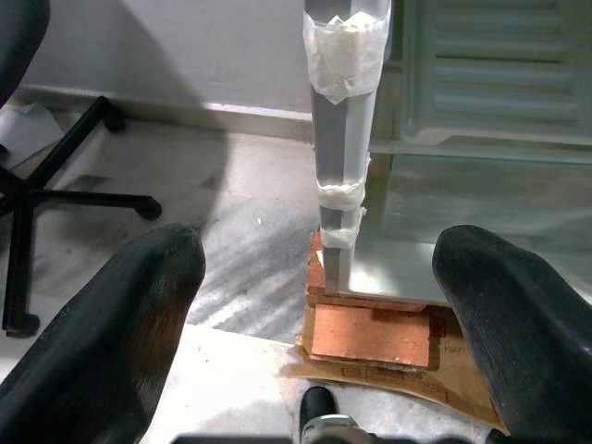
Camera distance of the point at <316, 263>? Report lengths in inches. 23.4 in, roughly.
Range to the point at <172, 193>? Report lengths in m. I'd estimate 0.875 m.
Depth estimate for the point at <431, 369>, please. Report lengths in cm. It's roughly 66.4 cm from the lens.
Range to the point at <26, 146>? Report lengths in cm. Roughly 94.9 cm.
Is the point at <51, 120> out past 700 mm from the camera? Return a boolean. true
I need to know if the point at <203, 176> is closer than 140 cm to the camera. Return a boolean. true
